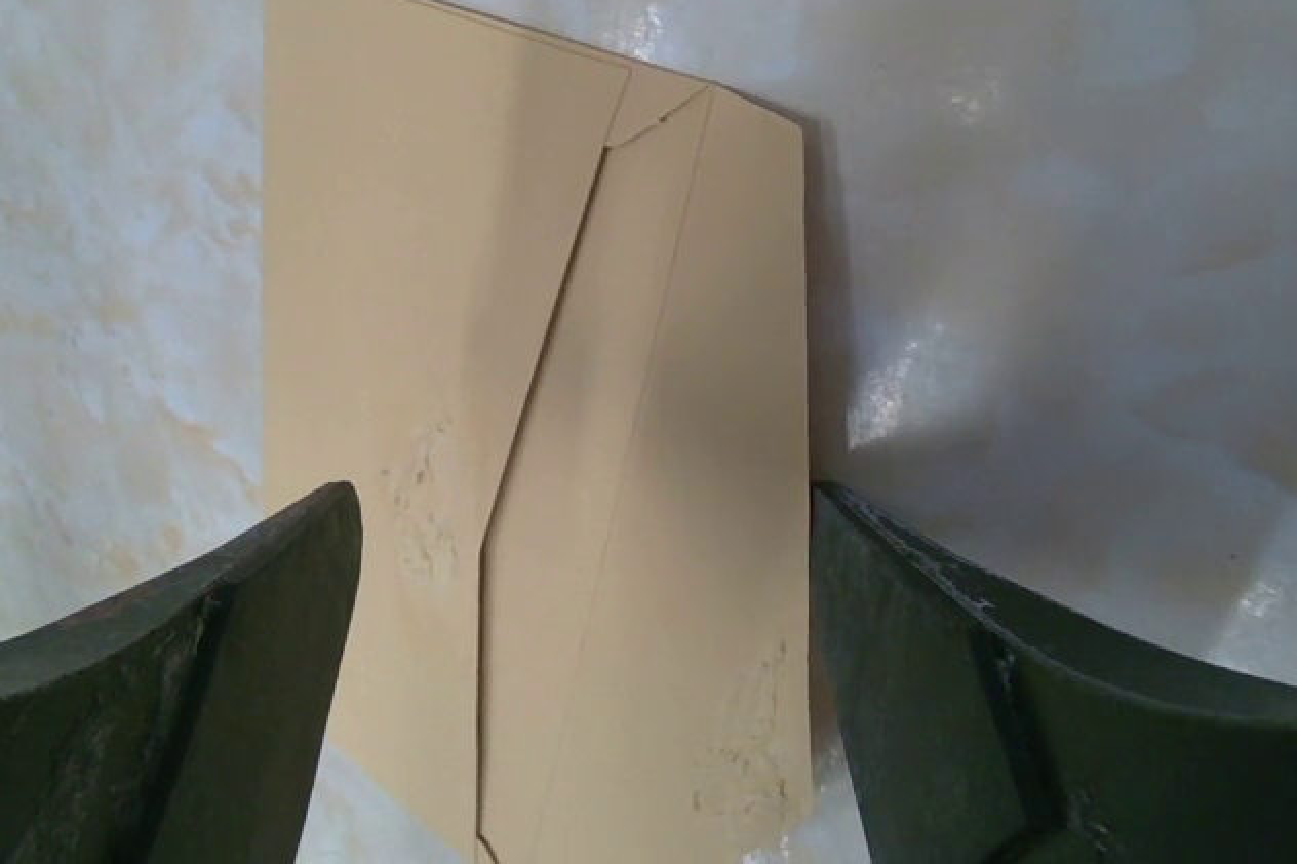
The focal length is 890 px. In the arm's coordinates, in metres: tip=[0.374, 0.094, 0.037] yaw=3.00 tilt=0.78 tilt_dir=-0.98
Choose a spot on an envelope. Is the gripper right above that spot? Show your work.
Envelope: pixel (538, 269)
Going straight down, the gripper lands at: (658, 451)
Gap right in the image ≈ -0.027 m
Gap up in the image ≈ 0.033 m
Image right, in the arm's axes = (cos(yaw), sin(yaw)) = (cos(3.00), sin(3.00)) = (-0.990, 0.141)
Image up, in the arm's axes = (-sin(yaw), cos(yaw)) = (-0.141, -0.990)
Move = gap right × image right + gap up × image up = -0.027 × (-0.990, 0.141) + 0.033 × (-0.141, -0.990) = (0.022, -0.036) m
Goal = tip + move = (0.374, 0.094) + (0.022, -0.036) = (0.396, 0.058) m
Length of the move = √(0.022² + (-0.036)²) = 0.042 m
Lined up (within 0.02 m)? 0.042 ≥ 0.02, so no
